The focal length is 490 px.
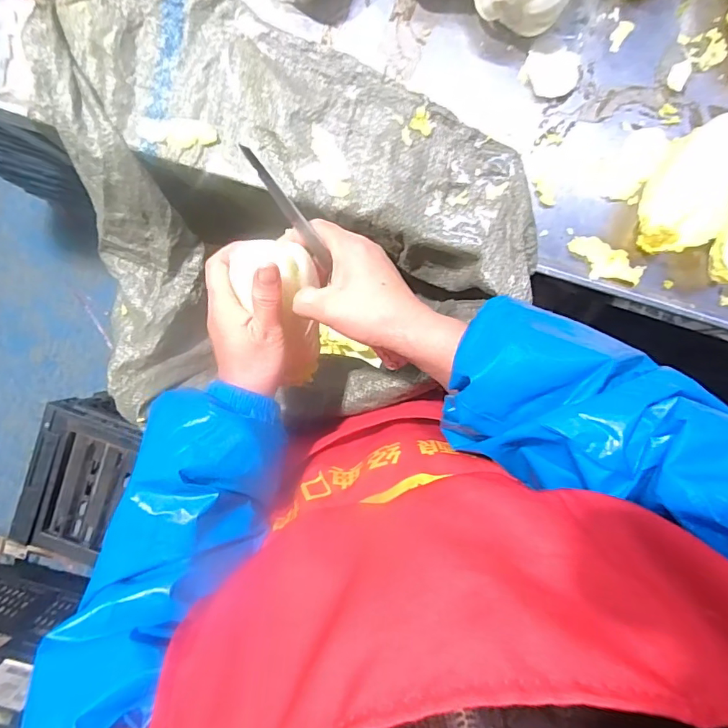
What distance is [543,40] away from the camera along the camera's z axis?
1.530 ft

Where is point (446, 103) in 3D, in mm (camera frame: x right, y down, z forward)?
(78, -247, 478)

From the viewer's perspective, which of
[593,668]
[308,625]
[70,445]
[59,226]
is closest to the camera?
[593,668]

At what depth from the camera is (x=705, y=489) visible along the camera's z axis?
235 mm

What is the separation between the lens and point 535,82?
1.552 feet

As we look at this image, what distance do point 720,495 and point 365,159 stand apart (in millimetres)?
392

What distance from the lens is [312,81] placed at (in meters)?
0.469

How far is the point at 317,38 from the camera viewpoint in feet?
1.537

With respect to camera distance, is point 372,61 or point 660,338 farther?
point 660,338

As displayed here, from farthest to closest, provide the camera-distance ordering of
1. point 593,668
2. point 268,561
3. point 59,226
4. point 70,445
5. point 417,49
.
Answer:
1. point 59,226
2. point 70,445
3. point 417,49
4. point 268,561
5. point 593,668

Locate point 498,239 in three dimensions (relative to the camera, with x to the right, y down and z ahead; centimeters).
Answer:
(12.7, -11.7, 46.9)

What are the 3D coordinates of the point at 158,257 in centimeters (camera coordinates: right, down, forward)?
(-23.6, -12.1, 56.0)

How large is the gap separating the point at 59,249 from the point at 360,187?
3.475 feet

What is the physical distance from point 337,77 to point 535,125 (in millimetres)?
193

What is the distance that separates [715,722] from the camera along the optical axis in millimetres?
142

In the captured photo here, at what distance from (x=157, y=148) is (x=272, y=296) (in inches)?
9.01

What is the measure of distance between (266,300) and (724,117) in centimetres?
43.9

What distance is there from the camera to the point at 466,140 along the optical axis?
0.477 metres

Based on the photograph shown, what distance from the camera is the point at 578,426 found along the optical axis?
0.281 m

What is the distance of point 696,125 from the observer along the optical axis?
18.55 inches

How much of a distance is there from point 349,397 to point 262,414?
0.137 metres

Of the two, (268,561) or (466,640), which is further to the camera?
(268,561)

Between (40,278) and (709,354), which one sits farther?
(40,278)
